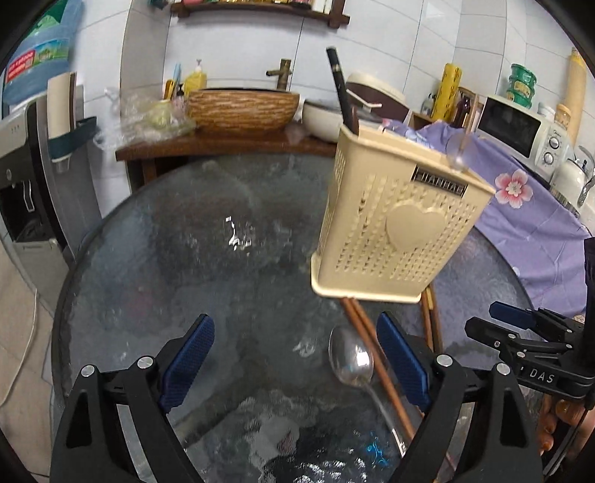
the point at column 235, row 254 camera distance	26 cm.
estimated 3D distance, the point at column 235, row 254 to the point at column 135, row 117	62 cm.
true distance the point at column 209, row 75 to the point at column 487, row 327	116 cm.
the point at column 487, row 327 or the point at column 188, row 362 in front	The point at column 188, row 362.
